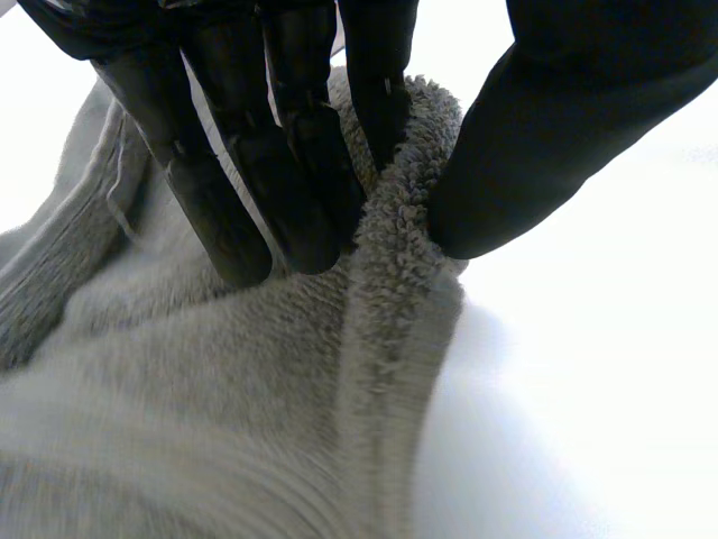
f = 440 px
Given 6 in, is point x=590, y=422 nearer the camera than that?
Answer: no
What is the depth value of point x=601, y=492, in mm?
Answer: 183 mm
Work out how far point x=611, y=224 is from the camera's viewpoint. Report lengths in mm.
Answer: 242 mm
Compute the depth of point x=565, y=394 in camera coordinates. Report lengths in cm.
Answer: 20.4 cm
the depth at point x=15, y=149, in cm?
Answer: 35.4 cm
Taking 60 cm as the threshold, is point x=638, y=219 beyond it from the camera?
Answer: no
